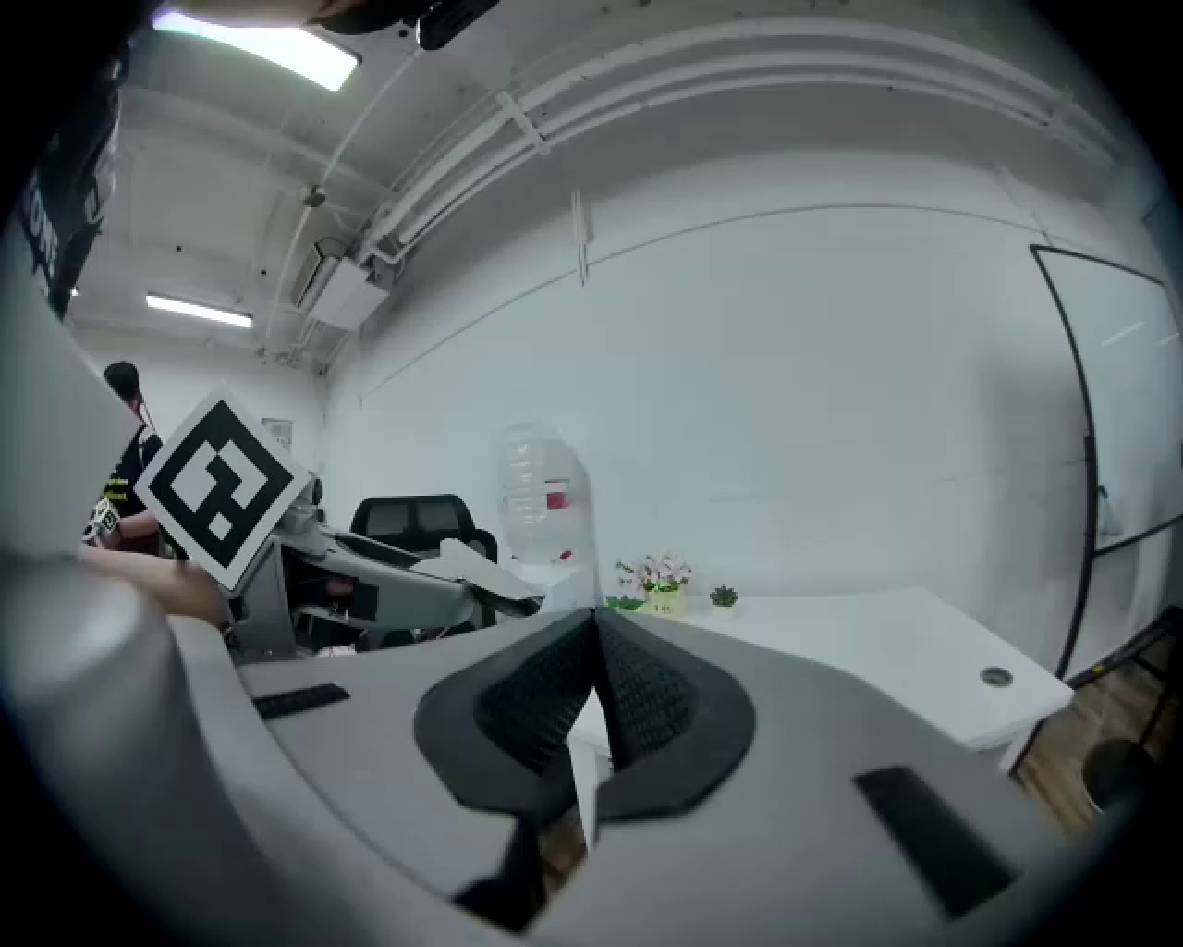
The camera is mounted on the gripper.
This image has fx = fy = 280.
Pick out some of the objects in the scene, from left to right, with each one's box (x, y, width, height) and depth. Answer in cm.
- black office chair: [349, 494, 148, 140], 75.1 cm
- clear plastic water jug: [497, 422, 85, 142], 92.7 cm
- small green potted plant: [710, 586, 28, 34], 63.4 cm

